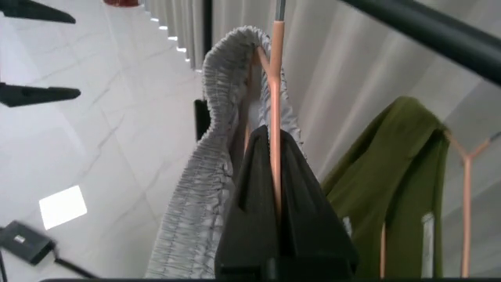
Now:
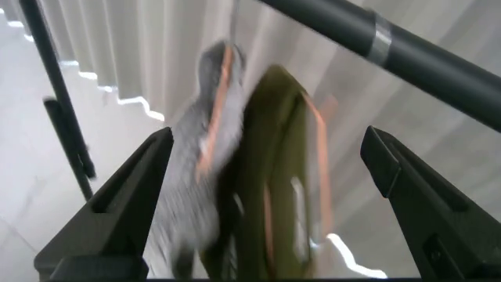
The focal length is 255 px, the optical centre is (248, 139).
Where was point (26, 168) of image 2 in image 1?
[158, 151]
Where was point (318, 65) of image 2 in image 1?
[450, 97]
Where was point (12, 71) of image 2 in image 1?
[163, 75]
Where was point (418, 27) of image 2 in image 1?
out of view
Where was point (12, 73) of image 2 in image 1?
[162, 76]
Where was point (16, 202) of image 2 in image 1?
[148, 176]
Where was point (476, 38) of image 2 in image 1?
out of view
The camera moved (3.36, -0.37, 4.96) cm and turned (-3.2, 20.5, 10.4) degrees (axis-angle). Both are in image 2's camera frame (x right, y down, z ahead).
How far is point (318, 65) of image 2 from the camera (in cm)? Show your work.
Match in image 1: (450, 97)
Lens distortion: small
Without the rotation = (450, 97) rotated by (3.2, -20.5, -10.4) degrees = (323, 68)
Disparity in x = 323 - 318 = 5 px, too small to triangulate
Depth ≈ 80.9 cm
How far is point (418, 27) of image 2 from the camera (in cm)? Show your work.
Match in image 1: out of view, so can't triangulate
Depth ≈ 60.2 cm
